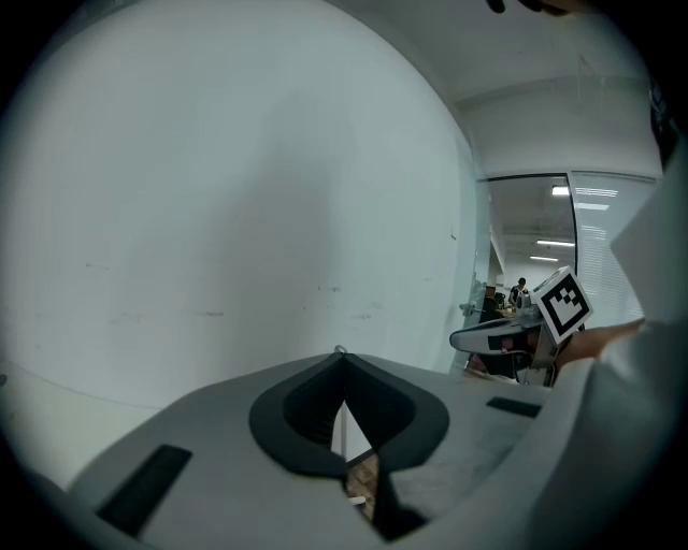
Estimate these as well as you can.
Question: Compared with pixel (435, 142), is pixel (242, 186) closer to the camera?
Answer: Yes.

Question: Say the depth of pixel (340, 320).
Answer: Around 0.439m.

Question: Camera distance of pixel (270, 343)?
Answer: Around 0.335m.

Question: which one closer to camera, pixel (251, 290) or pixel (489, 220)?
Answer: Pixel (251, 290).

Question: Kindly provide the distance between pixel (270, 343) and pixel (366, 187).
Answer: Around 0.483m.

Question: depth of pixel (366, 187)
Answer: Around 0.438m.

